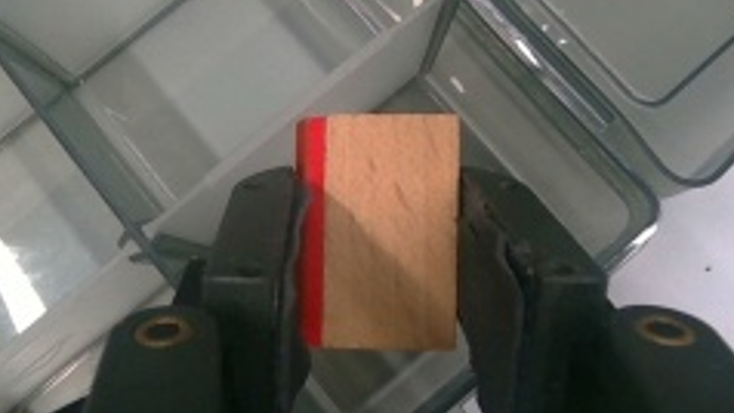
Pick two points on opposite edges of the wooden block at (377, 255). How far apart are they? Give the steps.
Real span ~ 3.1 cm
Edge pixels: (377, 115), (377, 346)
Span in the image = 346 - 115 = 231 px
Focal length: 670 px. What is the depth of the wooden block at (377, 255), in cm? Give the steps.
Depth = focal length * real span / span in the image = 670 * 3.1 / 231 = 9.0 cm
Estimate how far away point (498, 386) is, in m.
0.079
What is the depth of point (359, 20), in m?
0.149
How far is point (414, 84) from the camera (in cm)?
14.4
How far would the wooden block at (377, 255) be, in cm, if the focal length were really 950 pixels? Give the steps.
Depth = focal length * real span / span in the image = 950 * 3.1 / 231 = 12.7 cm
